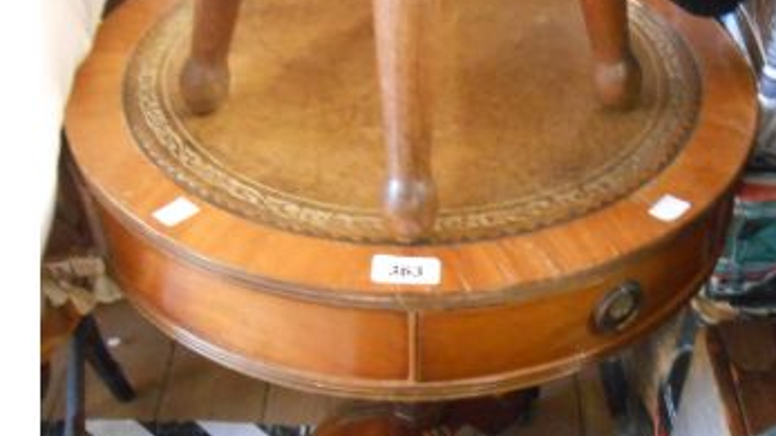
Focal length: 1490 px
In the real scene, the mahogany drum table at [497, 166] and the leather inset table top at [477, 99] are separated by 0.08 m, point to point.
